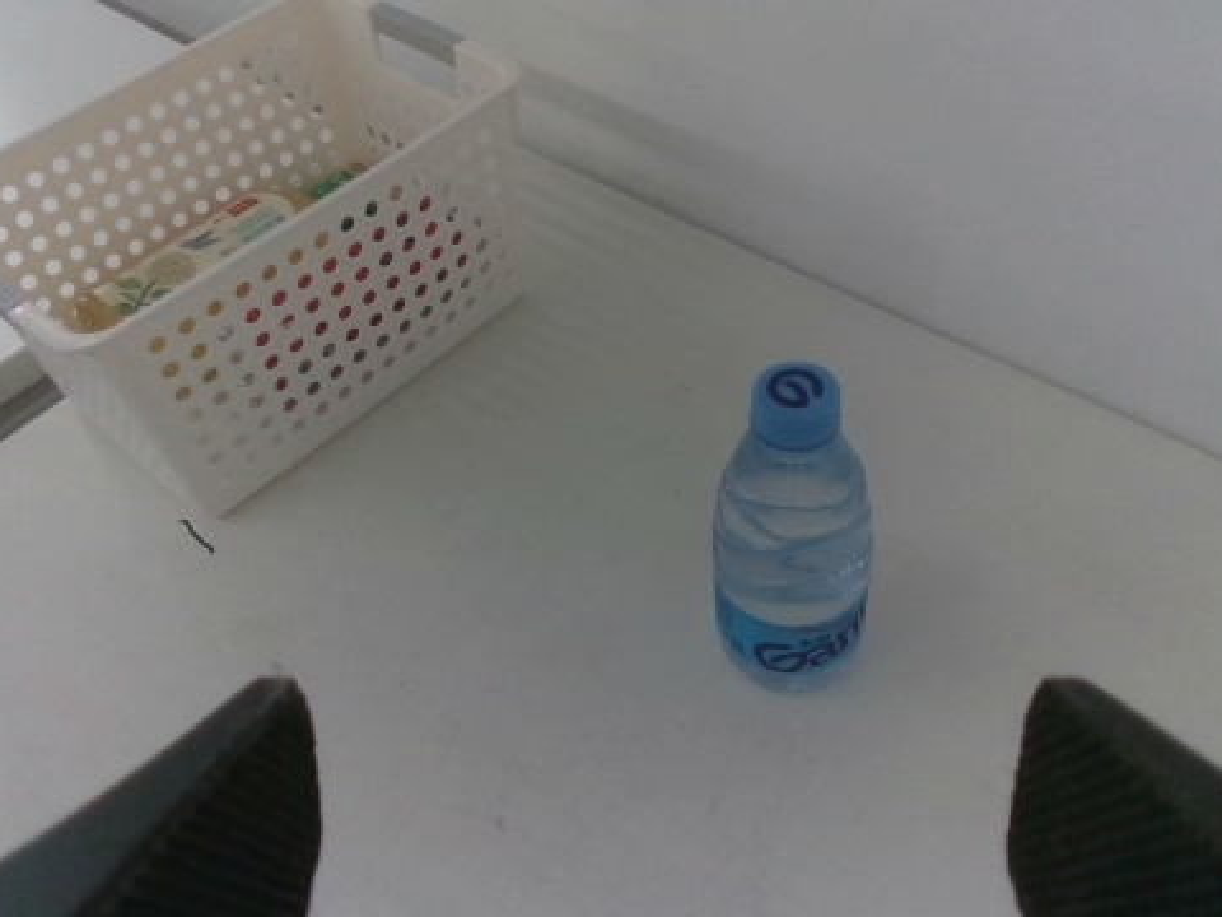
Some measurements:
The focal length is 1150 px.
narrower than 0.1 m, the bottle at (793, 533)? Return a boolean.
True

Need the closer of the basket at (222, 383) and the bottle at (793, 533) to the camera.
bottle

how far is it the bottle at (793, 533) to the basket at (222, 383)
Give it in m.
0.284

